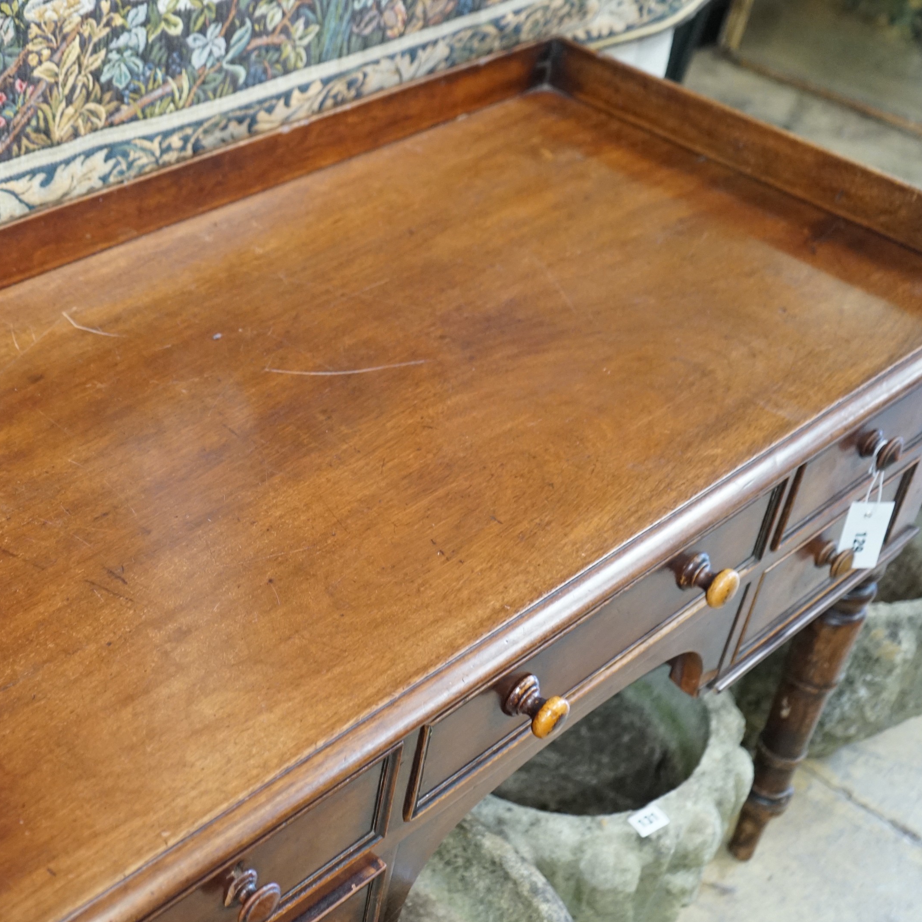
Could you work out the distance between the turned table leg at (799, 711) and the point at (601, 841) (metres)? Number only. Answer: 0.36
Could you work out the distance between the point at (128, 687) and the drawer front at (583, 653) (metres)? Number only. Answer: 0.43
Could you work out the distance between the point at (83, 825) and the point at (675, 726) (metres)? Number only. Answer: 1.10
